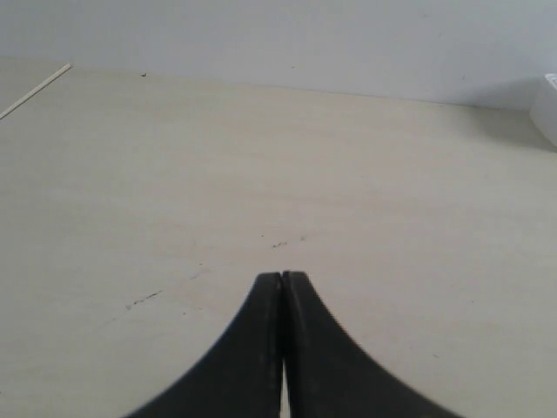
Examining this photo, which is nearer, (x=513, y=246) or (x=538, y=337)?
(x=538, y=337)

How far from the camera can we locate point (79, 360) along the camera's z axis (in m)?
0.283

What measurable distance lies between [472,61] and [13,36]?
68.9 centimetres

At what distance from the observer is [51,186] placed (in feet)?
1.416

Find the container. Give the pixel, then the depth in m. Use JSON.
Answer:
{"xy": [547, 104], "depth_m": 0.593}

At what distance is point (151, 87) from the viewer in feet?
2.115

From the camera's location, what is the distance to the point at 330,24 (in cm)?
61.0

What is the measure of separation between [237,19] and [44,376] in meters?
0.507

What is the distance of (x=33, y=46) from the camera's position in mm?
671

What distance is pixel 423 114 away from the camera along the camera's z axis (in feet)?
2.068

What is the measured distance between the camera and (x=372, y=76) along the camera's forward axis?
2.137 feet

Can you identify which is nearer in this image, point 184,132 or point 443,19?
point 184,132

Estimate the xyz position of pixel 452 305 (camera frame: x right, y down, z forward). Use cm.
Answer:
(13.9, 9.1, 34.2)

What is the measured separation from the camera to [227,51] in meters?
0.647

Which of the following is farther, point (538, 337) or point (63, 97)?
point (63, 97)

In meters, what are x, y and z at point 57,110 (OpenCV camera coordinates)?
(-0.285, -0.104, 0.563)

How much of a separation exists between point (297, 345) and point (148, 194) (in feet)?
1.234

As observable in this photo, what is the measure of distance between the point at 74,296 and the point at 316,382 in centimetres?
30.7
